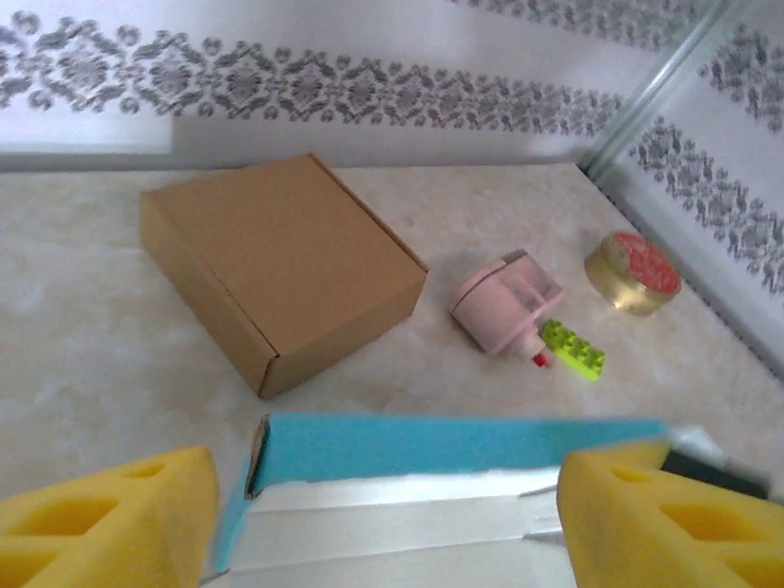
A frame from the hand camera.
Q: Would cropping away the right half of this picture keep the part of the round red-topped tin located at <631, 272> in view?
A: no
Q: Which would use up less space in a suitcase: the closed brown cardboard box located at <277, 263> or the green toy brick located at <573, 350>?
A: the green toy brick
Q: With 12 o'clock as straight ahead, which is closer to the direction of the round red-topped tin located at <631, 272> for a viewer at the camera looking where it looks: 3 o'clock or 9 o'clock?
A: 3 o'clock
